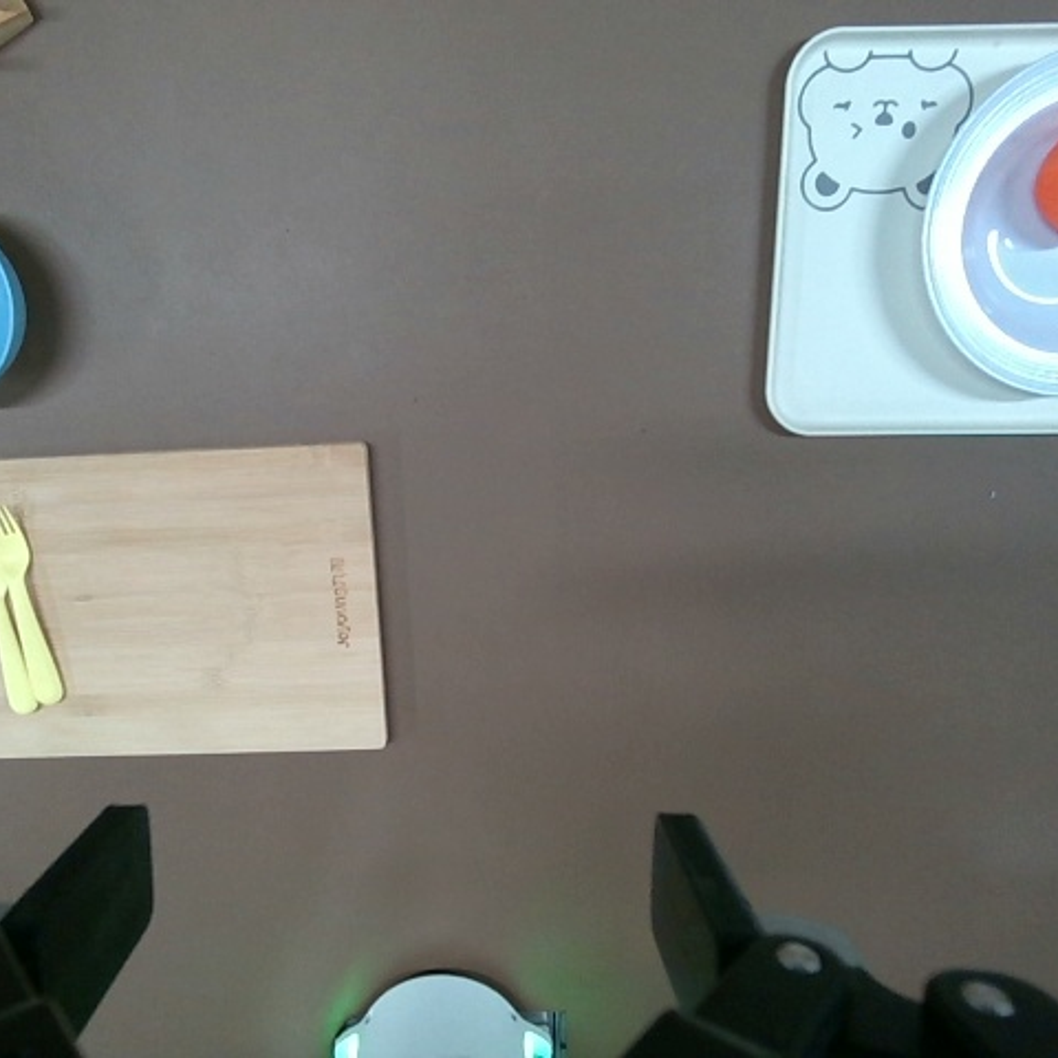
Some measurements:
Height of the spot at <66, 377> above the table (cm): 0.0
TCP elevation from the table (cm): 48.2
